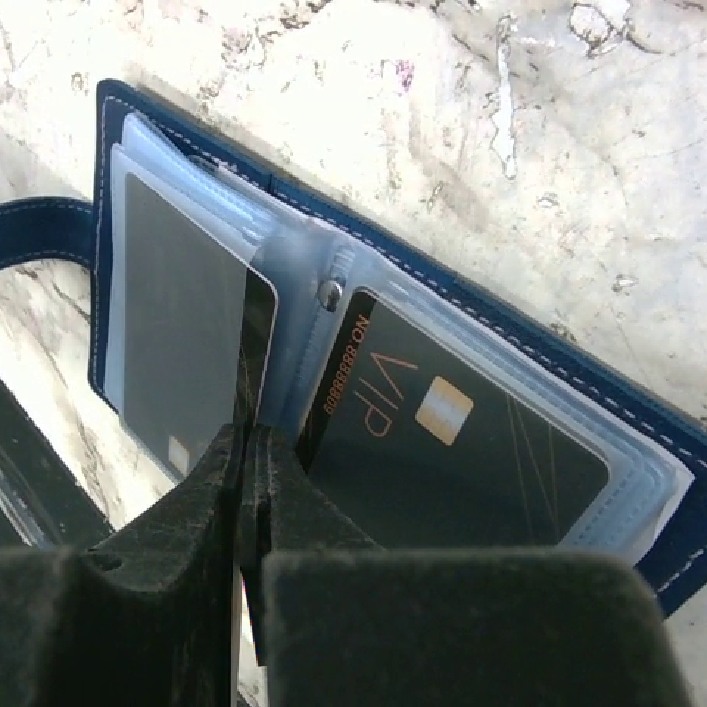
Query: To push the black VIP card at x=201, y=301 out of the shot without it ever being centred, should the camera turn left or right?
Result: right
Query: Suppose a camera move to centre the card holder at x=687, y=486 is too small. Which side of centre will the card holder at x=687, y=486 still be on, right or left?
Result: right
